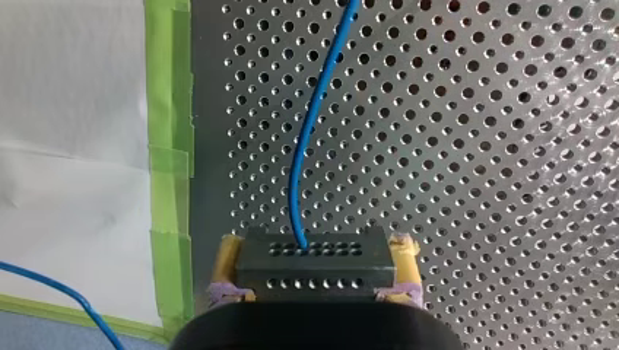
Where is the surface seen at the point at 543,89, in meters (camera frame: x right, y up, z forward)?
(0.162, 0.068, 0.308)

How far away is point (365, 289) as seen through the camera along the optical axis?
0.308 ft

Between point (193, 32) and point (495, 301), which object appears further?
point (495, 301)

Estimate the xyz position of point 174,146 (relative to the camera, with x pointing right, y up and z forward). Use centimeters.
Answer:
(-12.3, 3.7, 39.6)

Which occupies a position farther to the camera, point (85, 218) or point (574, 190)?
point (85, 218)

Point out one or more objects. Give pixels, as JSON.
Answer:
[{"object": "single blue cable", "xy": [302, 143]}]

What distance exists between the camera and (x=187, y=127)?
38.6 cm

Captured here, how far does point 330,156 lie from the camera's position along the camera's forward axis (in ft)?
1.220

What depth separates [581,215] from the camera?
1.136 ft

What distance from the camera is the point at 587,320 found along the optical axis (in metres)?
0.384

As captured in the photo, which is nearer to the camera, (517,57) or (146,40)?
(517,57)

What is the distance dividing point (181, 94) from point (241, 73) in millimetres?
56

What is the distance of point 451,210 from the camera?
368 mm

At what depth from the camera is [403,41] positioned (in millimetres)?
314

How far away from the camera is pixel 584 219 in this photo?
1.140 feet

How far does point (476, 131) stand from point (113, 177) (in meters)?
0.328

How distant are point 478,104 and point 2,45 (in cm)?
40.5

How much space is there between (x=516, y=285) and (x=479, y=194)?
0.304 feet
